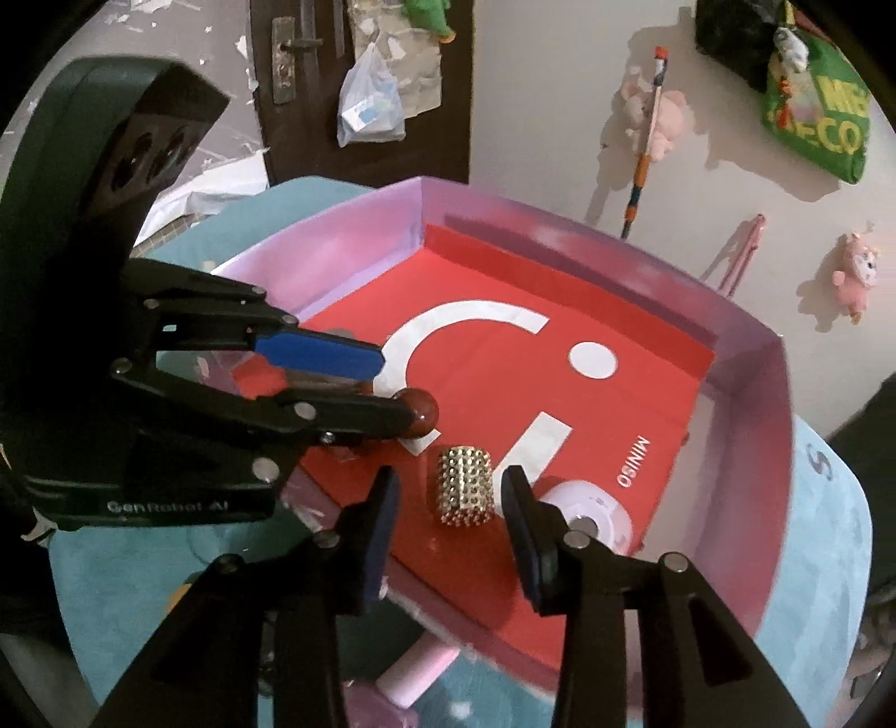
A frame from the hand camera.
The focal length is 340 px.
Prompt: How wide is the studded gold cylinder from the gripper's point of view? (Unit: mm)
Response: approx. 22mm

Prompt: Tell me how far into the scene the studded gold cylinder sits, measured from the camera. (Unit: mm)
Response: approx. 135mm

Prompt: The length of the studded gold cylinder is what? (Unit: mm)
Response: approx. 34mm

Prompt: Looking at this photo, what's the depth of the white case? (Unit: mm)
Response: approx. 127mm

